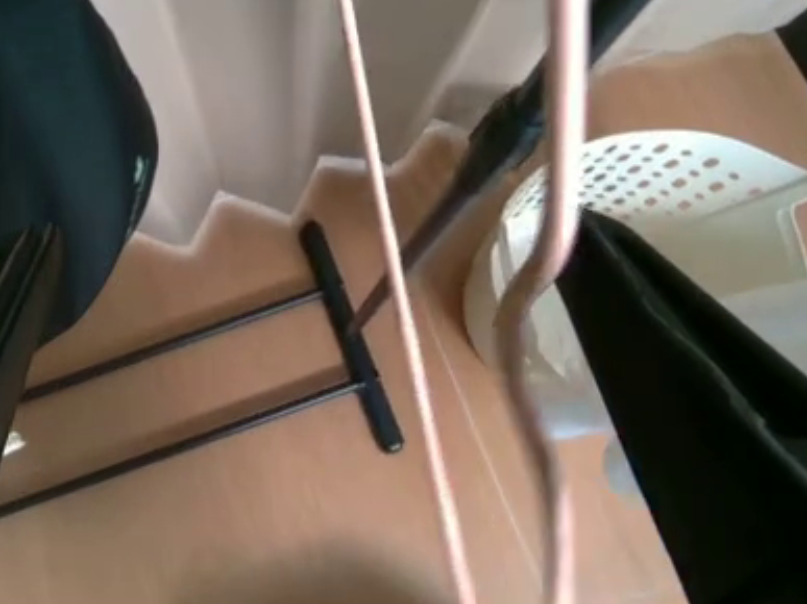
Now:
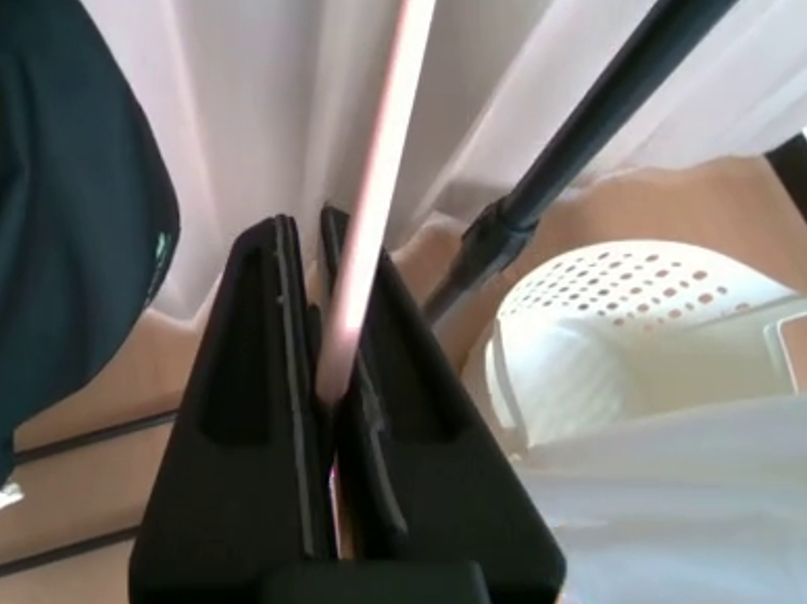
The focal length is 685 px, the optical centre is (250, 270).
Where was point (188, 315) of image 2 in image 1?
[185, 240]
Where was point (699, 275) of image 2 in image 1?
[710, 163]
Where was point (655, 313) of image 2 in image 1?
[664, 206]
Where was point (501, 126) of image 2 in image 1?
[499, 17]
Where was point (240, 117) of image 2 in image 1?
[219, 27]
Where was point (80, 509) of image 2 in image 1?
[93, 442]
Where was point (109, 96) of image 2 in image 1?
[66, 8]
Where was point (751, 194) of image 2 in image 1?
[761, 73]
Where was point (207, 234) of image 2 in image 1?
[194, 150]
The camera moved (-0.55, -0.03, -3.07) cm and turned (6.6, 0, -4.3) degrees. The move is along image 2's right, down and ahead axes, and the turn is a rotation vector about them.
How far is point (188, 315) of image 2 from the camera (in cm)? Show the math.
Match in image 1: (185, 240)
Lens distortion: small
Without the rotation = (185, 240) rotated by (-6.6, 0, 4.3) degrees = (184, 314)
Disparity in x = 184 - 188 = -4 px, too small to triangulate
Depth ≈ 121.0 cm
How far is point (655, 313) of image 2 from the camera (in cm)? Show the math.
Match in image 1: (664, 206)
Lens distortion: small
Without the rotation = (664, 206) rotated by (-6.6, 0, 4.3) degrees = (664, 316)
Disparity in x = 664 - 655 = 9 px, too small to triangulate
Depth ≈ 110.2 cm
